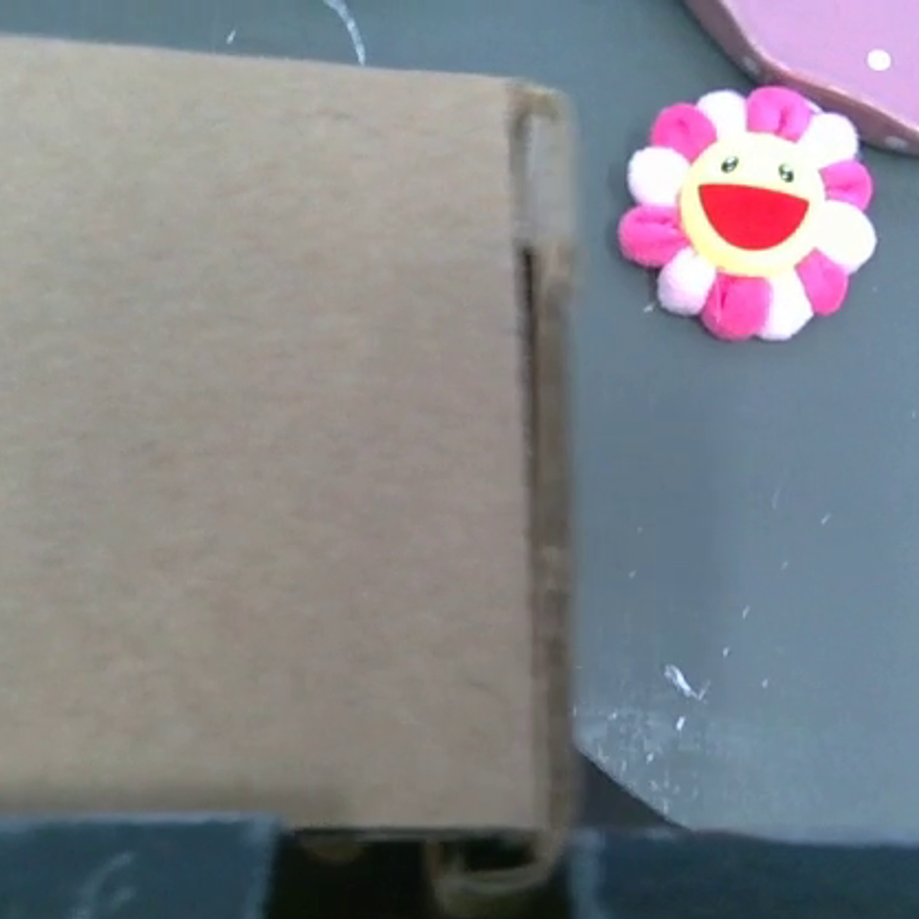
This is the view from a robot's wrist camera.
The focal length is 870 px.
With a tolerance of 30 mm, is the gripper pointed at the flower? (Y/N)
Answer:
N
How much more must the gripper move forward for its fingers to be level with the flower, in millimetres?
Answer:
142
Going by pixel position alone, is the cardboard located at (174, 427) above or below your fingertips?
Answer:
above
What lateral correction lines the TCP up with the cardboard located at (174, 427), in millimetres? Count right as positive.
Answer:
-18
